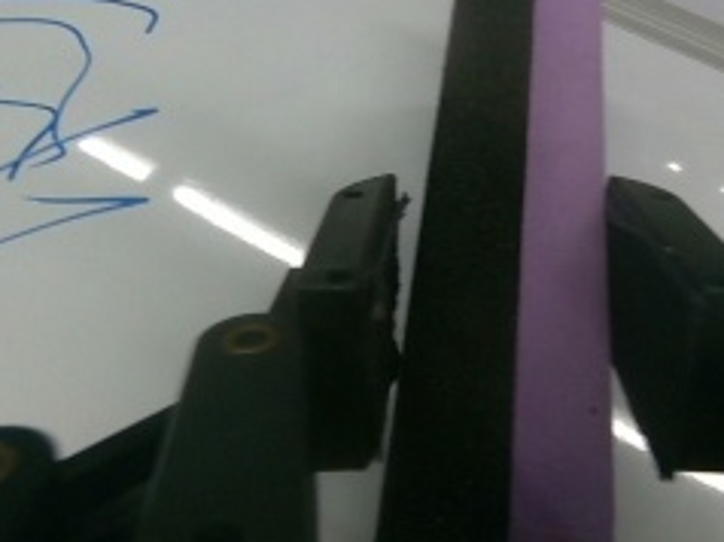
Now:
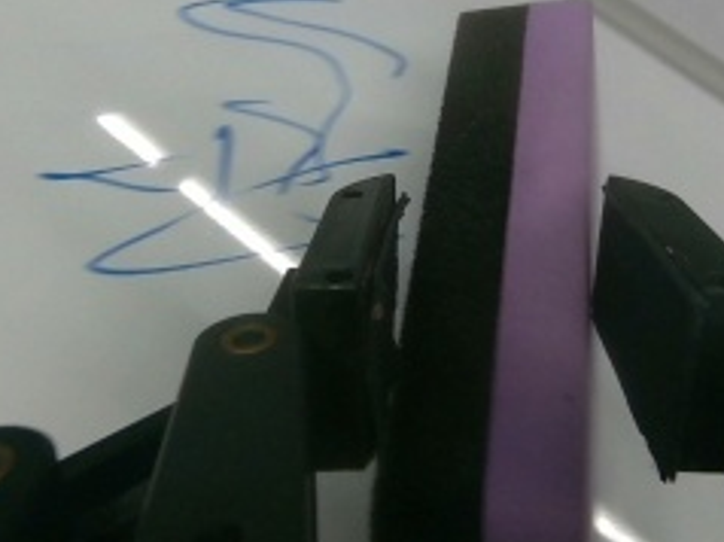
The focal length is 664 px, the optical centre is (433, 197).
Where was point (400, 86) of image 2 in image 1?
[151, 42]
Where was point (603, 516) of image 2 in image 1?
hidden
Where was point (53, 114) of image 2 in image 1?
out of view
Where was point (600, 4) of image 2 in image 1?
out of view
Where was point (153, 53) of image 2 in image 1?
out of view
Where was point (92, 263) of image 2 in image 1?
out of view
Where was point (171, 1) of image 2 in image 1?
out of view
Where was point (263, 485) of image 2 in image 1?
on the gripper
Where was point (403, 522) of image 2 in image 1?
on the gripper
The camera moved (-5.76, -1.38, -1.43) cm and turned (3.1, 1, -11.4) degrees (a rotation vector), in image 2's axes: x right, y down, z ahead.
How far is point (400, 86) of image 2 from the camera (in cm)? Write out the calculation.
In image 1: (151, 42)
Lens distortion: small
Without the rotation = (151, 42) rotated by (-3.1, -1, 11.4) degrees = (174, 25)
Disparity in x = 174 - 400 = -226 px
Pixels from centre = 174 - 433 = -259 px
Depth = (focal length * move right - pixels from centre * move ahead) / disparity = (664 * (-5.76) - (-259) * (-1.43)) / (-226) = (-3824.64 - 370.37) / (-226) = -4195.01 / (-226) = 18.6 cm
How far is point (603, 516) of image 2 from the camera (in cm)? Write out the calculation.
In image 1: hidden, so can't triangulate
Depth ~ 13.8 cm
